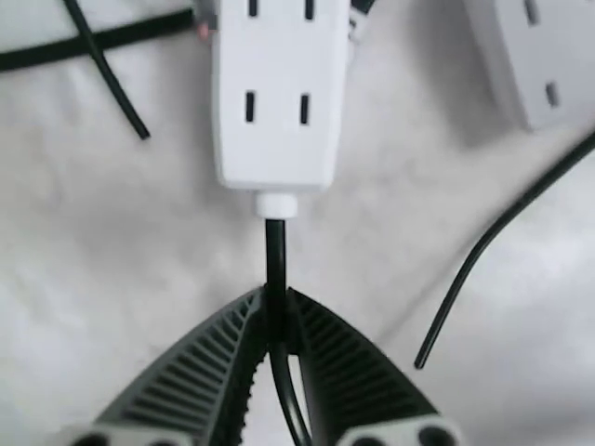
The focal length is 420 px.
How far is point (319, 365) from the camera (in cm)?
9.6
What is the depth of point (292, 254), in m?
0.150
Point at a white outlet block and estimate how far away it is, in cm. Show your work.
Position in the image: (277, 93)
Edge pixels: (212, 96), (343, 96)
Size in the image = 343 - 212 = 131 px
Real size ~ 3.1 cm
Depth = focal length * real size / size in the image = 420 * 3.1 / 131 = 9.9 cm
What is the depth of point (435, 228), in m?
0.144
